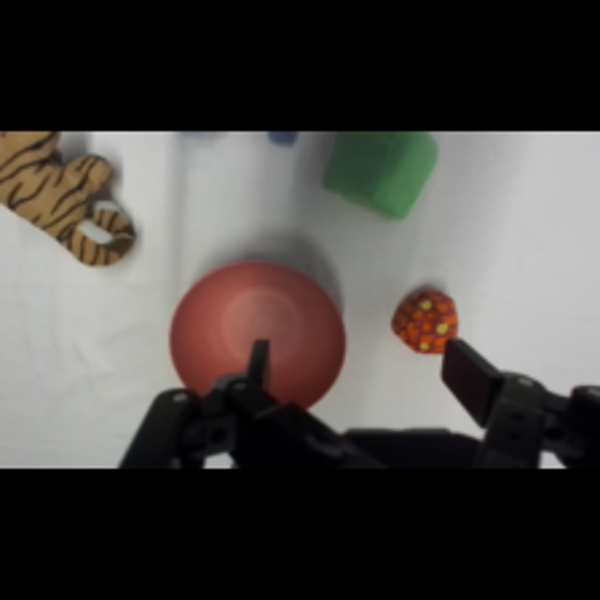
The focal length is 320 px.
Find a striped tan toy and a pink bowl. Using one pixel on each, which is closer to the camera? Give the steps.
Striped tan toy: pixel (54, 196), depth ~ 27.9 cm
Pink bowl: pixel (215, 328), depth ~ 36.8 cm
Comparison: 27.9 < 36.8
Closer: striped tan toy
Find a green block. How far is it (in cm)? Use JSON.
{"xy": [384, 172], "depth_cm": 29.4}
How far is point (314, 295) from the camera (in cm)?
33.8
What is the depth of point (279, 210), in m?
0.346
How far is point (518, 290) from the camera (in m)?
0.375
